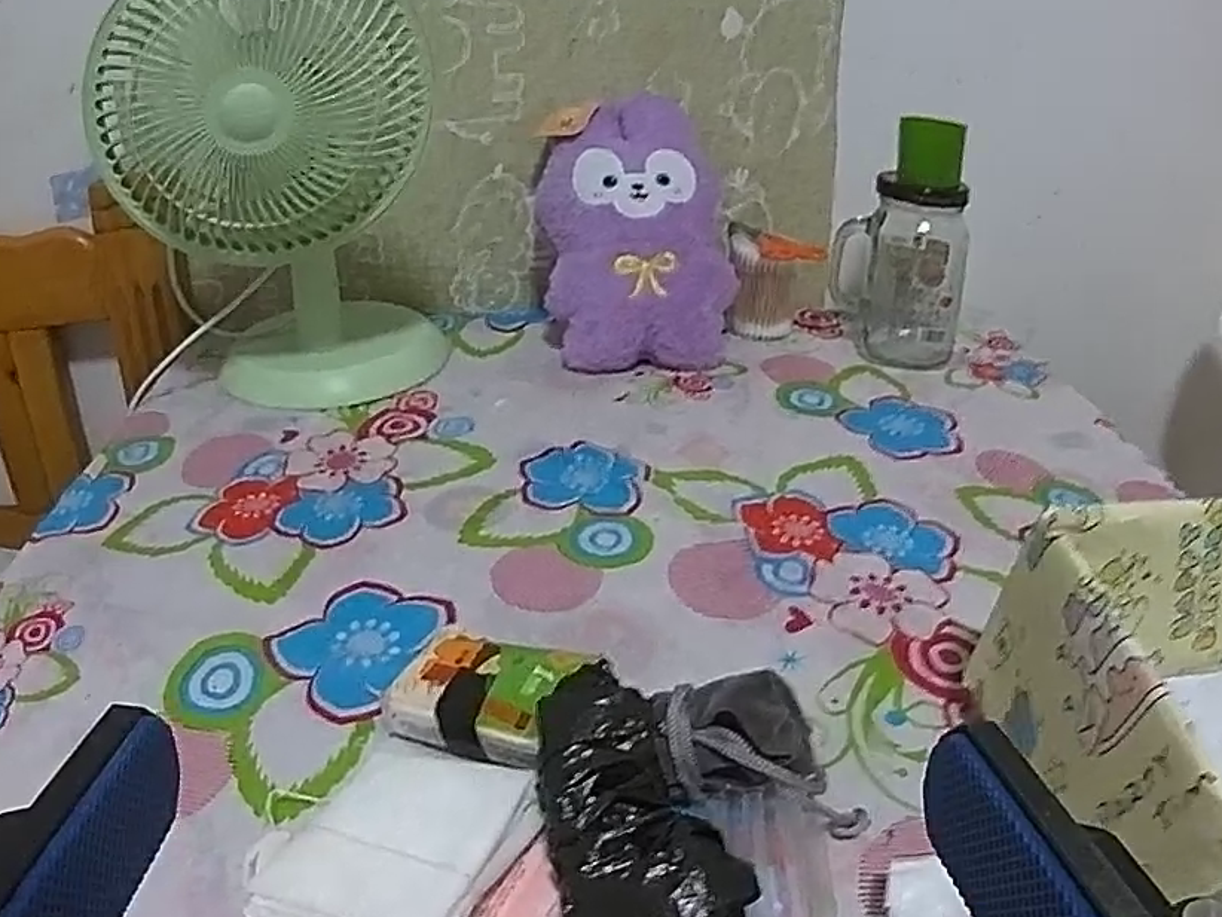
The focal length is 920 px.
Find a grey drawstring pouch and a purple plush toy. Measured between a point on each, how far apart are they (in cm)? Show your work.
Grey drawstring pouch: pixel (747, 726), depth ≈ 28.2 cm
Purple plush toy: pixel (635, 235), depth ≈ 63.0 cm
Difference in the image plane ≈ 24.1 cm
Depth difference = 63.0 − 28.2 = 34.8 cm
Total distance = √(difference in the image plane² + depth difference²) = √(24.1² + 34.8²) = 42.3 cm
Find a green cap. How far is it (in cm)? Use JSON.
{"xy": [931, 152], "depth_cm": 58.6}
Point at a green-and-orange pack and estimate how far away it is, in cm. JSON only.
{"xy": [486, 696], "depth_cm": 32.4}
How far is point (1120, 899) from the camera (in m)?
0.067
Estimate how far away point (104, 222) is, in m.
0.683
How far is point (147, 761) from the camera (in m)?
0.099
